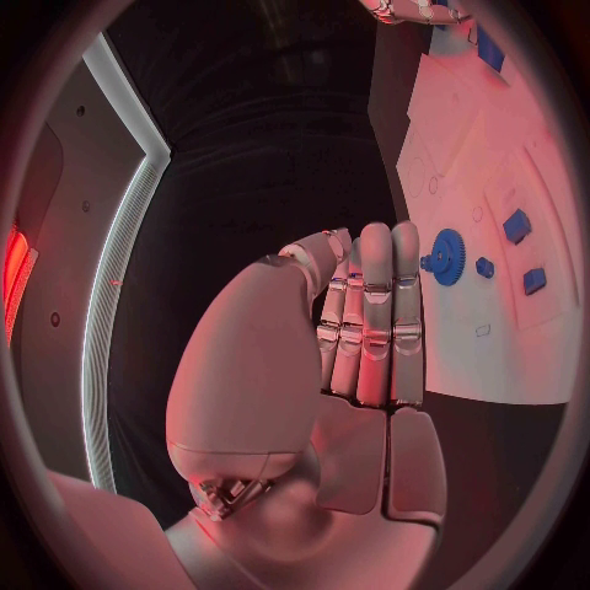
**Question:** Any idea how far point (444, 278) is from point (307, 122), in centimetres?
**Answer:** 109.9 centimetres

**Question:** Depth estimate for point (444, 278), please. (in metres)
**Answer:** 0.168 metres

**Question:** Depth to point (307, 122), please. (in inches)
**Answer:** 32.9 inches

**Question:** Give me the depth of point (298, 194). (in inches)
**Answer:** 28.3 inches

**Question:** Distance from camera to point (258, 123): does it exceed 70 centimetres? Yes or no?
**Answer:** yes

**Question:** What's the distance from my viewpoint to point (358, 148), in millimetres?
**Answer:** 718 millimetres

